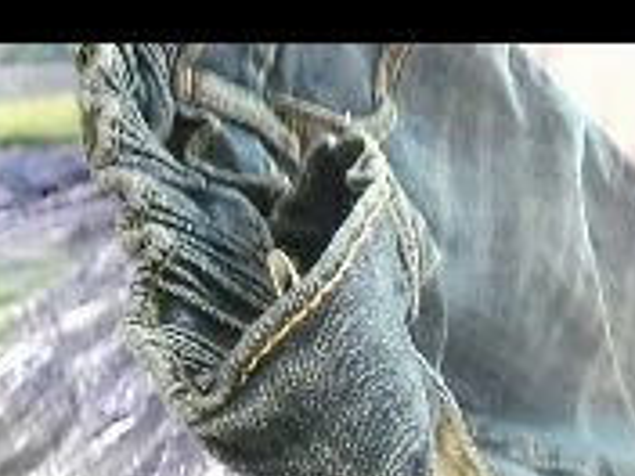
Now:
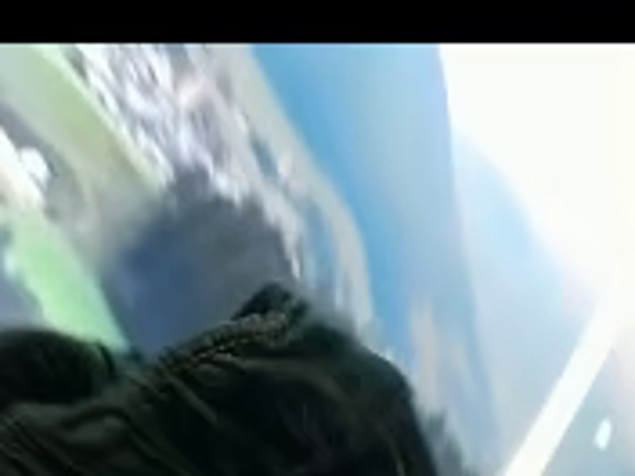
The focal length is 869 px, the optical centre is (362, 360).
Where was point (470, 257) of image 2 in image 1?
out of view
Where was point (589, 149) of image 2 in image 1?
out of view
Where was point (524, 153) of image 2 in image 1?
out of view
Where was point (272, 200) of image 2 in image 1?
out of view
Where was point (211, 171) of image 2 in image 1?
out of view
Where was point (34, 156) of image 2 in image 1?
out of view
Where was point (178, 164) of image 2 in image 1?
out of view
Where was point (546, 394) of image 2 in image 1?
out of view
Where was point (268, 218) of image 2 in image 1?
out of view
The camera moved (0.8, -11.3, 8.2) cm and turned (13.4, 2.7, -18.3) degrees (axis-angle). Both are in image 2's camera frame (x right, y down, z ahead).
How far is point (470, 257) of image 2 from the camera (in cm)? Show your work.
Match in image 1: out of view, so can't triangulate
Depth by eye ≈ 38.5 cm
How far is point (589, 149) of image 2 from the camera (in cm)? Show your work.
Match in image 1: out of view, so can't triangulate
Depth by eye ≈ 46.3 cm
